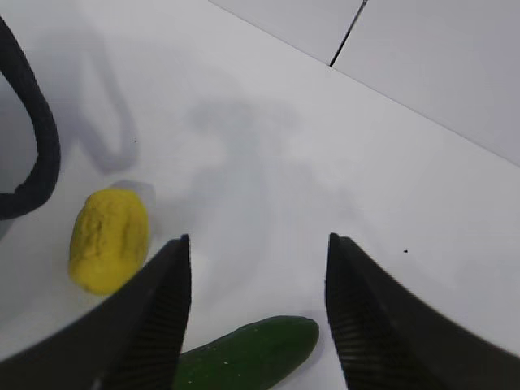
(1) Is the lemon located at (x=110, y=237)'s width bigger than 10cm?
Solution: No.
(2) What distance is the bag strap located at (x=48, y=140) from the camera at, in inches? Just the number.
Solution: 7.5
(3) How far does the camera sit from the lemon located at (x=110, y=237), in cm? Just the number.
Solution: 24.0
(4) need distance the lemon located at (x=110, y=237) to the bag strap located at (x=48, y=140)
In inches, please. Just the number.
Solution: 2.9
